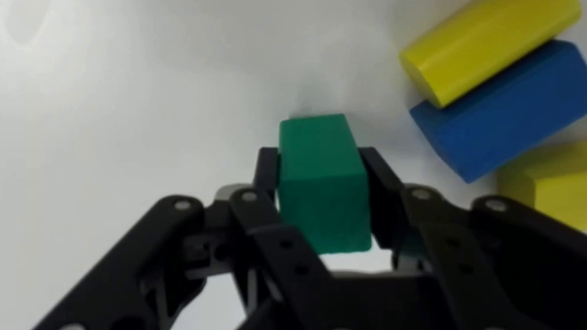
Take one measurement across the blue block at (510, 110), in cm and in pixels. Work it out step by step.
Physical span ≈ 3.2 cm
Endpoints: (492, 78), (531, 146)
Span in the image = sqrt((531 - 492)^2 + (146 - 78)^2) = 78 px
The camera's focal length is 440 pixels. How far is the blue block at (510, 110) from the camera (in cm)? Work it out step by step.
Distance = focal length * physical span / span in the image = 440 * 3.2 / 78 = 18.1 cm
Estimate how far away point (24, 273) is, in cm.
23.8
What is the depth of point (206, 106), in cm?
20.6
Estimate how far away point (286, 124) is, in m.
0.192
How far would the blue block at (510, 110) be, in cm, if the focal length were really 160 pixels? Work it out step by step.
Distance = focal length * physical span / span in the image = 160 * 3.2 / 78 = 6.6 cm
